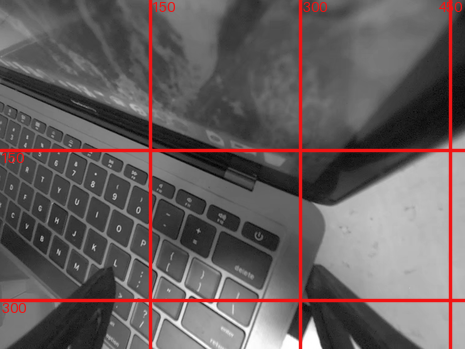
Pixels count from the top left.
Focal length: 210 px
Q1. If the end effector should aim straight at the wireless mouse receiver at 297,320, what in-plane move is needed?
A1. 1.7 inches to the right, then 0.8 inches down.

